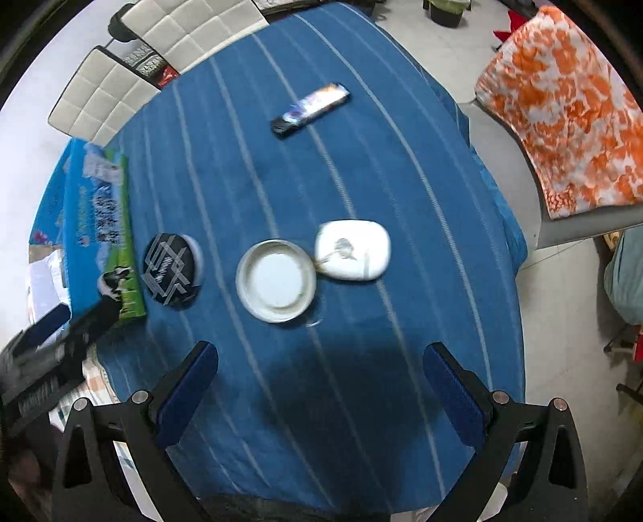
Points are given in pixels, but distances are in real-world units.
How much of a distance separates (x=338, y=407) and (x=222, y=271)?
166mm

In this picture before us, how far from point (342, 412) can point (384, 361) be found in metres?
0.06

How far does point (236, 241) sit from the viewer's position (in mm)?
219

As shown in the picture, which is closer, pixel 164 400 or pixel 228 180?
pixel 164 400

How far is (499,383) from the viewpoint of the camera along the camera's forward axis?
165 mm

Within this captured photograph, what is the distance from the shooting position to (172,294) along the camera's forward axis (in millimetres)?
213

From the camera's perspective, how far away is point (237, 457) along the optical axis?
229mm

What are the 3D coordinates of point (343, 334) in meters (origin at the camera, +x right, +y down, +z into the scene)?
(0.020, 0.051, 0.198)

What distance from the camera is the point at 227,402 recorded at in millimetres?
227

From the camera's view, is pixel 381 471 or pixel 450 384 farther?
pixel 381 471

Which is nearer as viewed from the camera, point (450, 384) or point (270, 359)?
point (450, 384)

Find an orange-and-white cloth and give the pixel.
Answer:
[563,113]

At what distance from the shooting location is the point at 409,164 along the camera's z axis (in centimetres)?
18.2

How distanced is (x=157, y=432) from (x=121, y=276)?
25.1 cm

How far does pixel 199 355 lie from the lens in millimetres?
93

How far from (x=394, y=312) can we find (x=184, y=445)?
338mm

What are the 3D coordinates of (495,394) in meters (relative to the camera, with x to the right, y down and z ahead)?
(0.063, 0.043, 0.063)

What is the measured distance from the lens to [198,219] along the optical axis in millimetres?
228
